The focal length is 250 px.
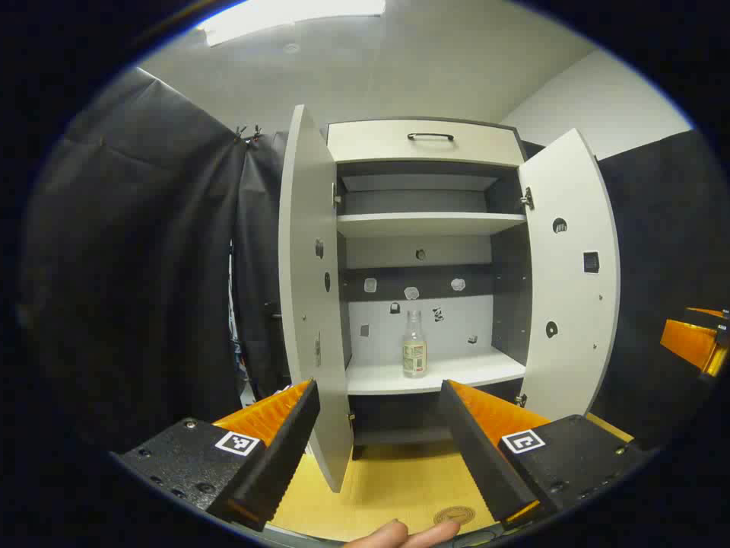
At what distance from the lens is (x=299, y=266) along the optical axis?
0.28 metres

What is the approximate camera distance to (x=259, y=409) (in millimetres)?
99

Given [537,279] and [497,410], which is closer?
[497,410]

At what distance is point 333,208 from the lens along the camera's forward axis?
486mm

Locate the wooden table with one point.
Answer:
(388,487)

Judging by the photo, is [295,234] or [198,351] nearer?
[295,234]

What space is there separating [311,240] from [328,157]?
0.23 meters

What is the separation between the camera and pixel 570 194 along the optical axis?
1.018 feet

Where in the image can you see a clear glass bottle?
[414, 344]

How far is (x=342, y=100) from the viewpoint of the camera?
1.73 metres

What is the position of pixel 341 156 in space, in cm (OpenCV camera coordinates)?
(-5.7, -30.5, 49.7)

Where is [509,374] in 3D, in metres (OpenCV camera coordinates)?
(0.368, 0.294, 0.497)

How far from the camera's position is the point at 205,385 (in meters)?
0.62

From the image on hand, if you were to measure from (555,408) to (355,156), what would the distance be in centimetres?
76.8

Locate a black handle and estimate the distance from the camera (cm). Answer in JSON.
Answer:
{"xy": [430, 135], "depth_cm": 48.7}

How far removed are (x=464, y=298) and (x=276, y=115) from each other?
2.31m

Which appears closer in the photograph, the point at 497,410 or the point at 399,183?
the point at 497,410

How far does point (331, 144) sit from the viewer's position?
49.9cm

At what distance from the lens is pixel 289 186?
253 mm

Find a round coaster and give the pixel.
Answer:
[454,516]

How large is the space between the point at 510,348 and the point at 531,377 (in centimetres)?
16.8
